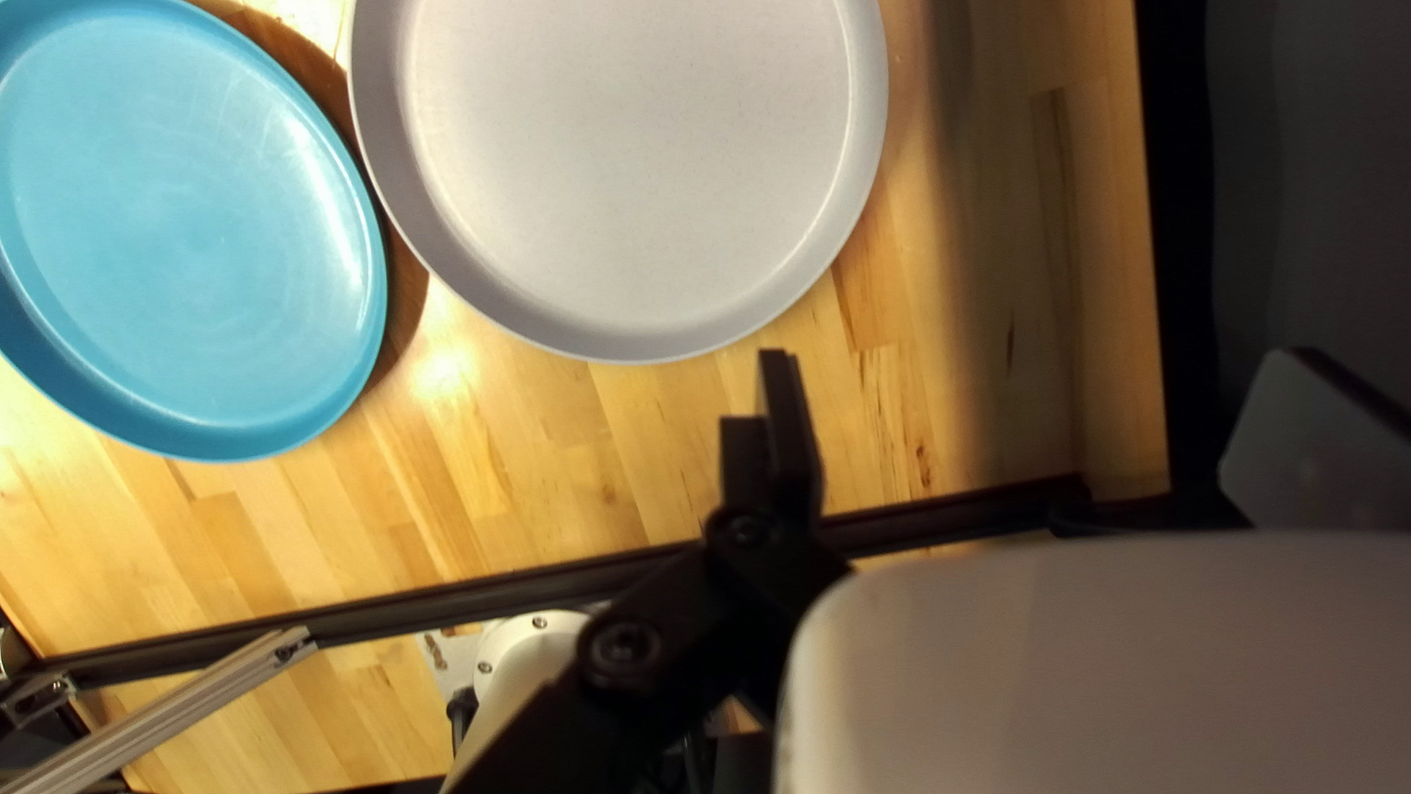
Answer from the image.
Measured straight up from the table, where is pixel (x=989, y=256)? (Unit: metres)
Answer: 0.000
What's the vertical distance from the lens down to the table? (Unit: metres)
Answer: 0.399
